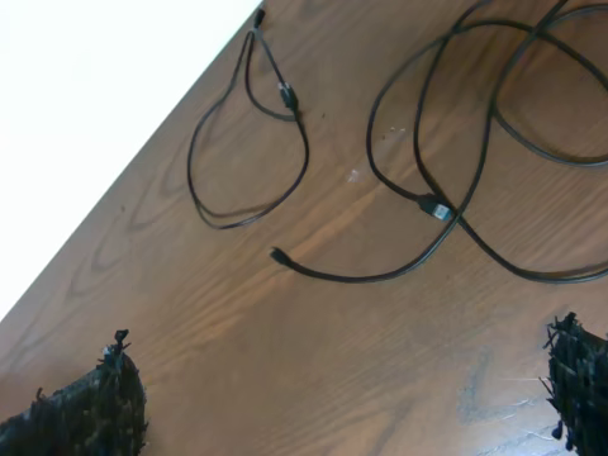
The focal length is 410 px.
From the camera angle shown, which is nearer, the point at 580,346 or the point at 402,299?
the point at 580,346

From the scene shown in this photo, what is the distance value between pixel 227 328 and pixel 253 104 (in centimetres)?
29.6

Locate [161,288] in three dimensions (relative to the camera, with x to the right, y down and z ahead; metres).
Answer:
(-0.206, 0.087, 0.612)

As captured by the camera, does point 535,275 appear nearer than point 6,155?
Yes

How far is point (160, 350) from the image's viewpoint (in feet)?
1.953

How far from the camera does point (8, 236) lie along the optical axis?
72.0 centimetres

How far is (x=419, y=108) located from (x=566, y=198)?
16.6cm

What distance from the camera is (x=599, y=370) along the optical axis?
2.77 inches

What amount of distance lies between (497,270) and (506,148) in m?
0.112

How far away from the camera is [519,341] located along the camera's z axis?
0.339 meters

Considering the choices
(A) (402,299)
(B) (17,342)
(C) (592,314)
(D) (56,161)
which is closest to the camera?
(C) (592,314)

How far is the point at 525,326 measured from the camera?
33.9 centimetres

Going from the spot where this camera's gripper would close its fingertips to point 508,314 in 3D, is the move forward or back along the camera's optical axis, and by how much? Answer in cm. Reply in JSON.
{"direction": "forward", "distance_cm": 25.2}

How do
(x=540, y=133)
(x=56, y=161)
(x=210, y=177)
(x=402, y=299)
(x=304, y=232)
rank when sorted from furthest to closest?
(x=56, y=161)
(x=210, y=177)
(x=304, y=232)
(x=402, y=299)
(x=540, y=133)

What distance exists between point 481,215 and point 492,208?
11 mm

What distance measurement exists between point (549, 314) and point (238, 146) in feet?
1.363

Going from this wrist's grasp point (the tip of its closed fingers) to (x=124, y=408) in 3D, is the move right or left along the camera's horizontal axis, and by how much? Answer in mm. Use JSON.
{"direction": "left", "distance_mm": 45}

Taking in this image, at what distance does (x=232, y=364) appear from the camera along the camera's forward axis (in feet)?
1.693

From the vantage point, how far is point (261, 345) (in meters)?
0.496

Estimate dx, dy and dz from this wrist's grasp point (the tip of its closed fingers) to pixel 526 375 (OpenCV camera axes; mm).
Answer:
(181, 90, 238)

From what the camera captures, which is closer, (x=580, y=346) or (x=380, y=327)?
(x=580, y=346)

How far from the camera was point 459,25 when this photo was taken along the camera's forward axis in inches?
15.99

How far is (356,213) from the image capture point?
1.463 feet

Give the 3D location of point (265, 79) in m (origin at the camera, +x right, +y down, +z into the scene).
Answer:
(-0.051, -0.198, 0.550)

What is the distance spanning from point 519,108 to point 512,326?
0.197 m

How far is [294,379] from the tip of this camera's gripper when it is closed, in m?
0.392

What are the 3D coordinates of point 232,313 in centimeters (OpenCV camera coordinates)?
(-9.0, 10.8, 52.7)
